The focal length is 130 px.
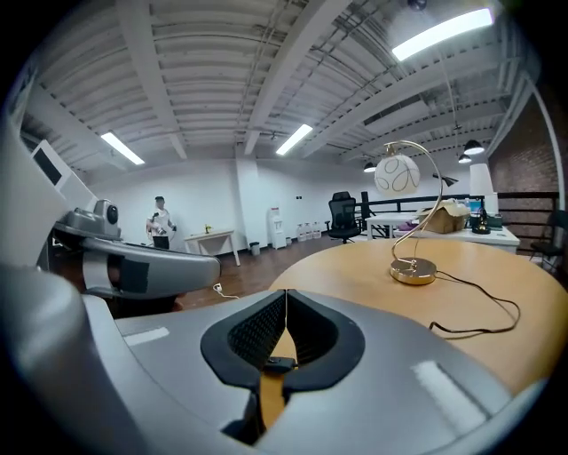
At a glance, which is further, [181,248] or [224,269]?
[181,248]

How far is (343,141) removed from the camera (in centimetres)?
371.8

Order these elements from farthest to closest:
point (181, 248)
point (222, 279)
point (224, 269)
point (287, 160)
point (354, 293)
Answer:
point (287, 160)
point (181, 248)
point (224, 269)
point (222, 279)
point (354, 293)

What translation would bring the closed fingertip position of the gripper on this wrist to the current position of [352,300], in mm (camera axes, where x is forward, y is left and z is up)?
(182, -176, -141)

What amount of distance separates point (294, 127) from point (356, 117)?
1446 mm

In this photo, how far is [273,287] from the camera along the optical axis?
413mm

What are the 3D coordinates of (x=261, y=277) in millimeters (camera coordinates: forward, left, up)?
(2047, 389, -866)

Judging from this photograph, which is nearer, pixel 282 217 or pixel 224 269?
pixel 224 269

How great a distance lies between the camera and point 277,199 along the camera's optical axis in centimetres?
390.2

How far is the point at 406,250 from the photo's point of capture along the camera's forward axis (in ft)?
1.625

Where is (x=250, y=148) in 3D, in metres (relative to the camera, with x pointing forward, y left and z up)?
(3.006, 0.861, 1.856)

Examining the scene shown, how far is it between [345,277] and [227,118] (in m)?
3.195

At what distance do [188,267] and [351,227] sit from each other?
2589 mm

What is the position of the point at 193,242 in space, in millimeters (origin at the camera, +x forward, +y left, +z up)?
(2997, 2326, -465)

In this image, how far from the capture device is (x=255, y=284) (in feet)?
6.012

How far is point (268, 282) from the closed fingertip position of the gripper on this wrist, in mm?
1970

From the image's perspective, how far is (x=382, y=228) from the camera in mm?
4409

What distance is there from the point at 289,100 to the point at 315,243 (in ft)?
11.044

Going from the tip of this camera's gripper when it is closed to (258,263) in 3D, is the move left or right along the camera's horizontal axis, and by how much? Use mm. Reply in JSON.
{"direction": "left", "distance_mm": 549}

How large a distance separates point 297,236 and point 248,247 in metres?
1.517

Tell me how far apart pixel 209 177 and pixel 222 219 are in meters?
1.178

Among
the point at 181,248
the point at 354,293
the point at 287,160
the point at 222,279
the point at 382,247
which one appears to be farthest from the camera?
the point at 287,160

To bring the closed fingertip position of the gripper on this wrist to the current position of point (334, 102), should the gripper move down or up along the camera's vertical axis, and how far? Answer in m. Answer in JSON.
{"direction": "up", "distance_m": 2.423}

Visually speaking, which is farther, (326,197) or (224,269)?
(326,197)

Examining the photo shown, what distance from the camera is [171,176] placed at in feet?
8.859

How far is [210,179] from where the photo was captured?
314.5 centimetres

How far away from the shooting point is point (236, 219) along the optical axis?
3.502 m
